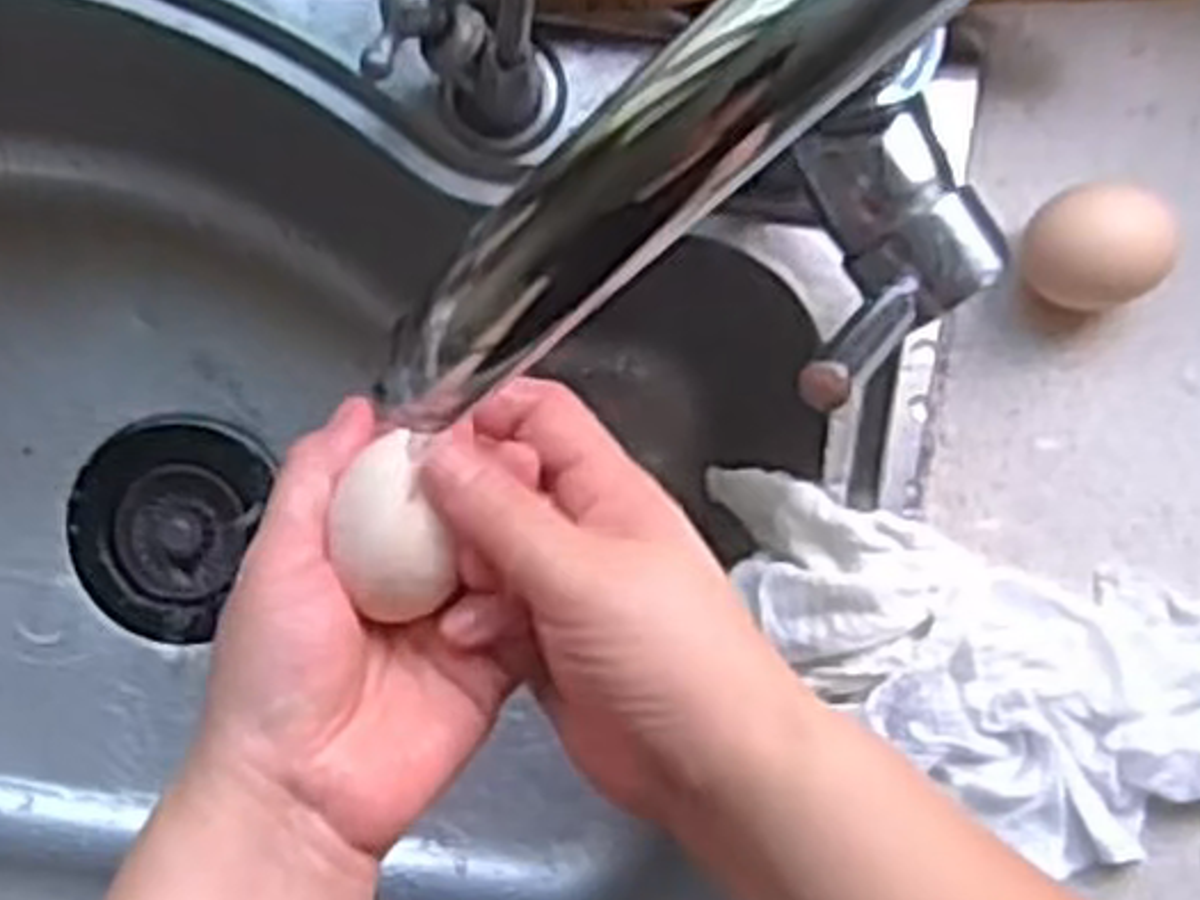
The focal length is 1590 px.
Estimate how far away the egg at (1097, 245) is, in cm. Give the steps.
Opposite edges: (1016, 252), (1181, 252)
Physical span ≈ 5.8 cm
Apparent span = 1181 - 1016 = 165 px
Distance = focal length × physical span / apparent span = 1590 × 5.8 / 165 = 55.9 cm
